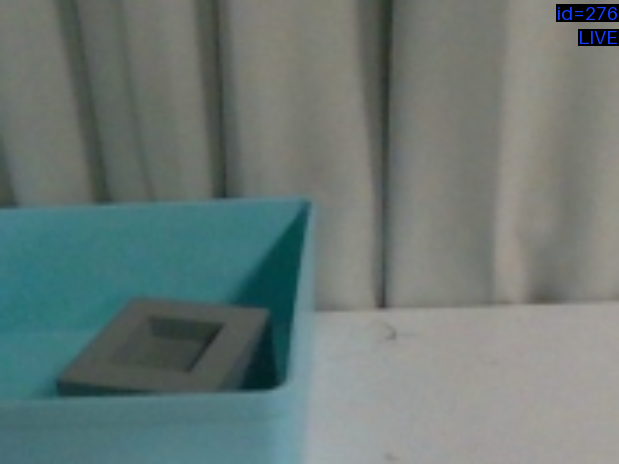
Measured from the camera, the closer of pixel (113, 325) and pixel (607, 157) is pixel (113, 325).
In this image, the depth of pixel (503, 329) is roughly 62 cm.
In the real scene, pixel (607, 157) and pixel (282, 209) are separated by 23 cm, point to point.
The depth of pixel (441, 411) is 53 cm.
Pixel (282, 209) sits 59 cm from the camera.
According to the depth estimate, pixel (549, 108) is 58 cm from the camera.
